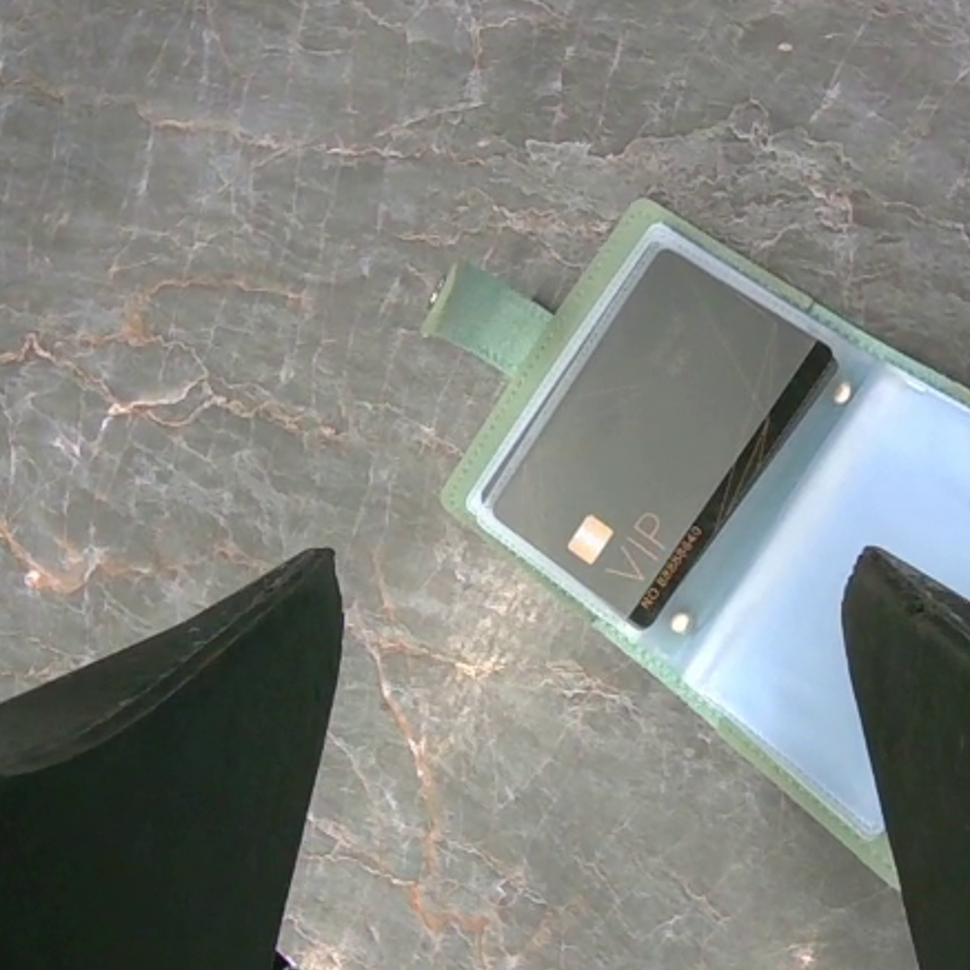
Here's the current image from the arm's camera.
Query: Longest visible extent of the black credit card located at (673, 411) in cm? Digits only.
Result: 8
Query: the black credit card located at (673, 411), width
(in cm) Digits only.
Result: 6
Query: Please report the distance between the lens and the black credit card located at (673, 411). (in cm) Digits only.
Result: 25
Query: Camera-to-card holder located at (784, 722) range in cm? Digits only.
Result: 23
